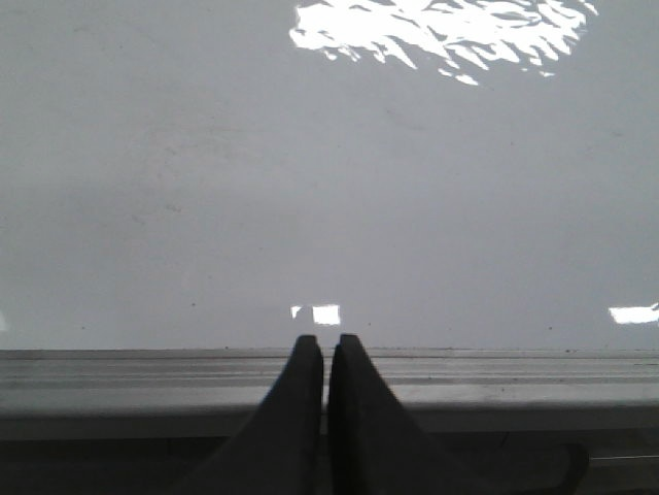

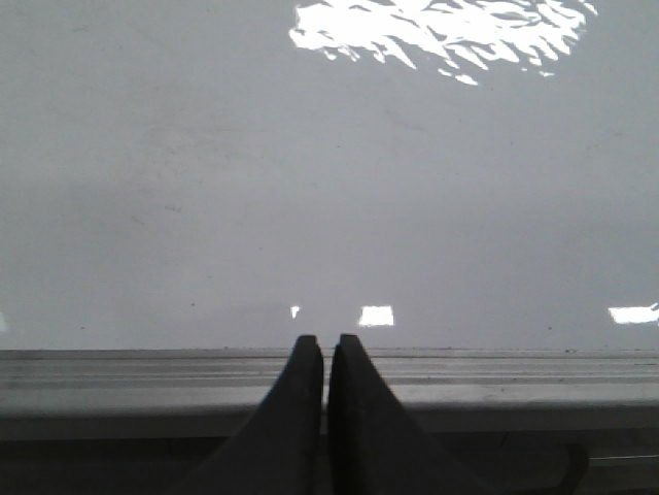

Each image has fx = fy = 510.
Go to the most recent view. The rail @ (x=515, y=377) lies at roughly 0.18 m from the camera.
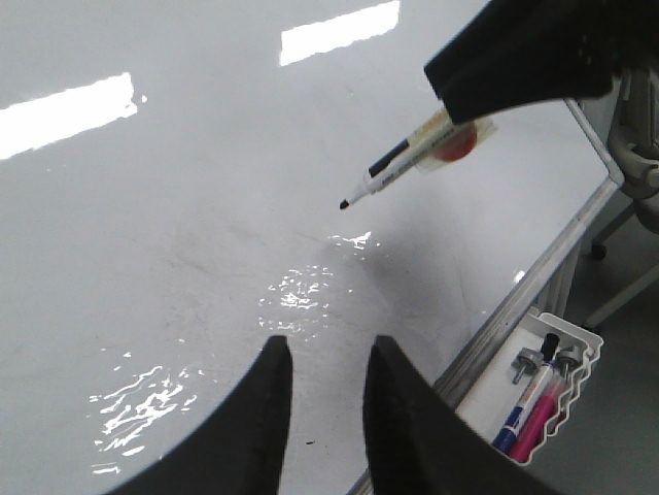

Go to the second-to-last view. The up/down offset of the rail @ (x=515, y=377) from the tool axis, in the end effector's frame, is 0.04 m down.
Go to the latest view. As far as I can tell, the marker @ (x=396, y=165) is 0.29 m from the camera.
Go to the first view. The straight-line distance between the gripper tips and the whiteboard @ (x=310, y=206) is 0.08 m.
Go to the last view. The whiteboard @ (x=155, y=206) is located 0.20 m from the end effector's fingertips.
